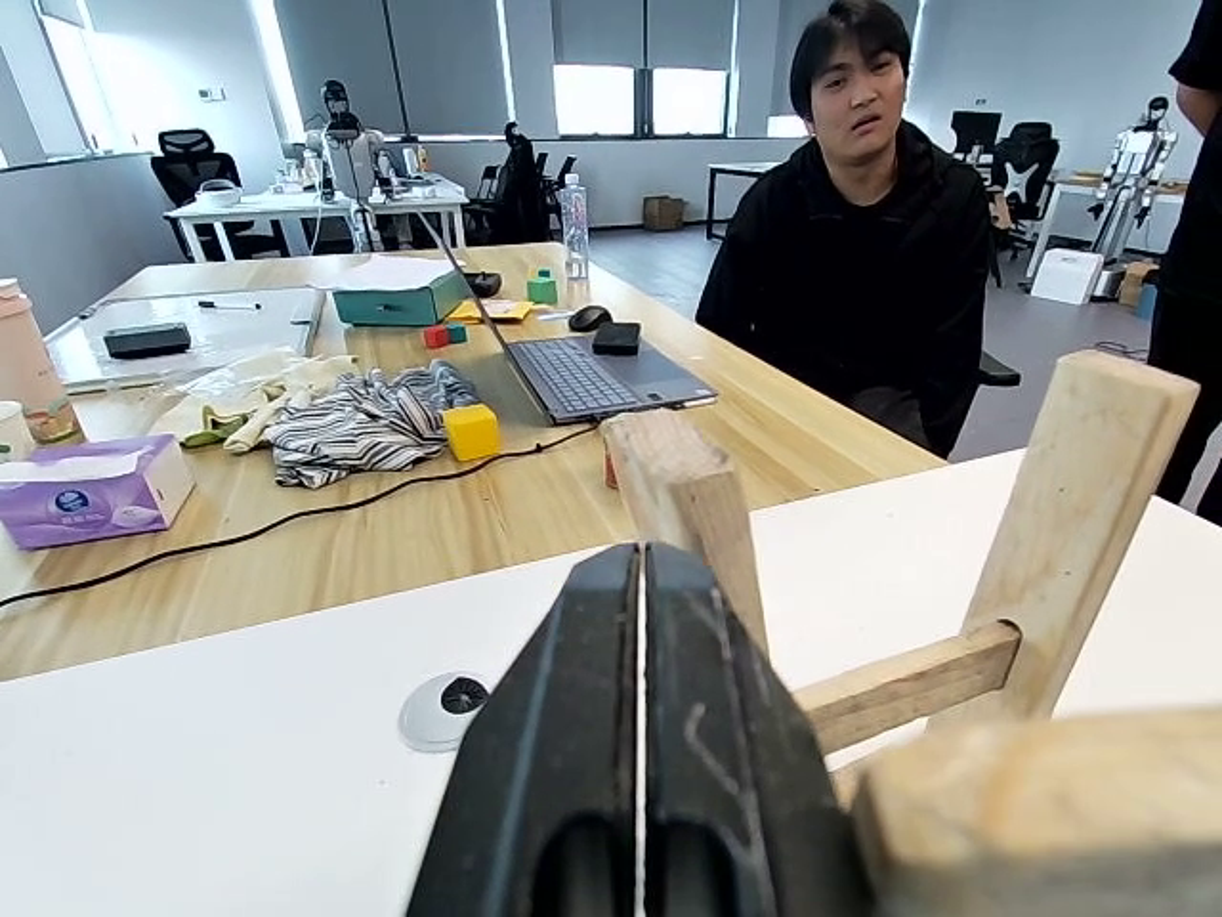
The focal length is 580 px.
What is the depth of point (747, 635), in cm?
7.3
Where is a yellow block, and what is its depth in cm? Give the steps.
Pixel: (472, 430)
Endpoints: (468, 408), (476, 459)
Size in the image = √((476 − 468)² + (459 − 408)²) = 52 px
Real size ≈ 5.7 cm
Distance from the camera = focal length × real size / size in the image = 580 × 5.7 / 52 = 63.6 cm
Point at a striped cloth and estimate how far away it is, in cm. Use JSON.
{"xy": [375, 425], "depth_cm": 64.7}
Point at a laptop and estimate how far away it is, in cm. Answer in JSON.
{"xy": [579, 383], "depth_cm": 81.2}
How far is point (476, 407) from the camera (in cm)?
65.9
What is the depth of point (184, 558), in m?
0.51
